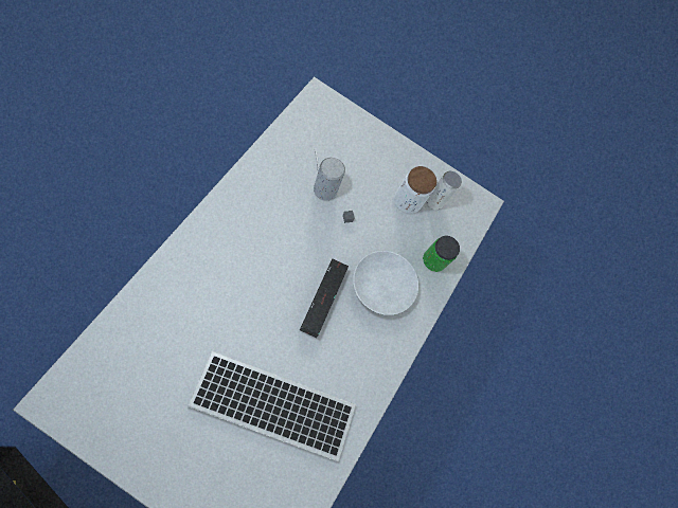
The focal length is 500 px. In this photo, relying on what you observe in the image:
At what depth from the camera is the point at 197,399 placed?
3.656 ft

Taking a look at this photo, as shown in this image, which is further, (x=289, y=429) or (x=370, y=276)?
(x=370, y=276)

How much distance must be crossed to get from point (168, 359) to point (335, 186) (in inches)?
22.86

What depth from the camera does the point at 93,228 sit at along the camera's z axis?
2.066 metres

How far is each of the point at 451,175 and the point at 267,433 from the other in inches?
30.74

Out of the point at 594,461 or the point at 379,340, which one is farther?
the point at 594,461

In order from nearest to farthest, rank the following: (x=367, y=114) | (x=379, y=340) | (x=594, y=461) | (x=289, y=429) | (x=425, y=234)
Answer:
(x=289, y=429) < (x=379, y=340) < (x=425, y=234) < (x=367, y=114) < (x=594, y=461)

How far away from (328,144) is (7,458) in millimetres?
1522

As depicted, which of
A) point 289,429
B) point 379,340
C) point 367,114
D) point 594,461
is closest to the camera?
point 289,429

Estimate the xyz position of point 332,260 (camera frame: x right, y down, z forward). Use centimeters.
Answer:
(-1.7, 1.7, 127.2)

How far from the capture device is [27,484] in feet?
5.588

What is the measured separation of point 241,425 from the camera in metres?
1.124

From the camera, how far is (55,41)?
2.348 metres

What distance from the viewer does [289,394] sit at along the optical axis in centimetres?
115.5

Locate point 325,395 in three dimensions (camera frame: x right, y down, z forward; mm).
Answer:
(-31, 329, 1172)

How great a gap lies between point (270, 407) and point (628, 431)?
180.0 cm

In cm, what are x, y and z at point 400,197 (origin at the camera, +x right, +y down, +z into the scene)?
(16.7, -15.3, 135.9)

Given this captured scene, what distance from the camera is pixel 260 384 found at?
115.0 centimetres

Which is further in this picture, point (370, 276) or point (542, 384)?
point (542, 384)

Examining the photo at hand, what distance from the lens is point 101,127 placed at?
7.329 feet

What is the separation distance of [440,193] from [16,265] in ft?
5.430

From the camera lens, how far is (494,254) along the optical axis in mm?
2373

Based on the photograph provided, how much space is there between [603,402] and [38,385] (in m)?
2.154
